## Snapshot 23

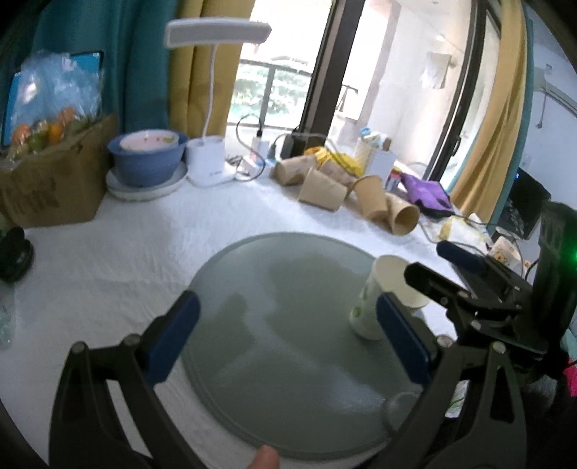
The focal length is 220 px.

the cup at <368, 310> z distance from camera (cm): 20.3
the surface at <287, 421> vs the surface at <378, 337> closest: surface at <287, 421>
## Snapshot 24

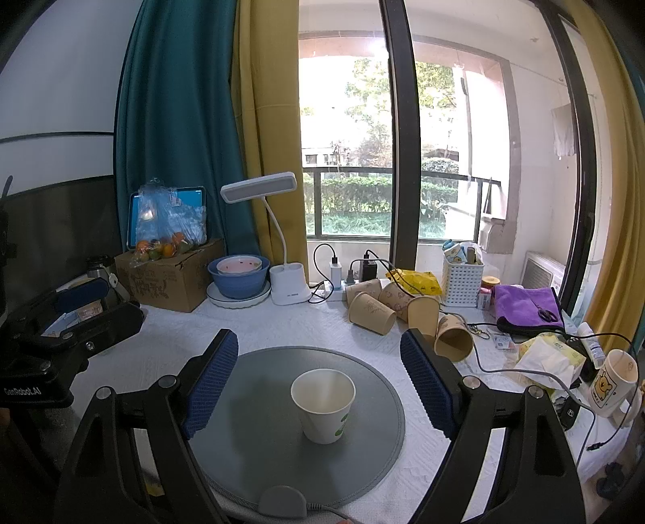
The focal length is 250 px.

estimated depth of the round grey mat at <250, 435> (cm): 25.9
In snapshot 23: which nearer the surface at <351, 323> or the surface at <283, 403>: surface at <283, 403>
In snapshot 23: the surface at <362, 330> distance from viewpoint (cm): 21.8
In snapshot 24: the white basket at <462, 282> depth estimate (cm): 54.4
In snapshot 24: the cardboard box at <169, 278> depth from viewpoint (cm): 51.2
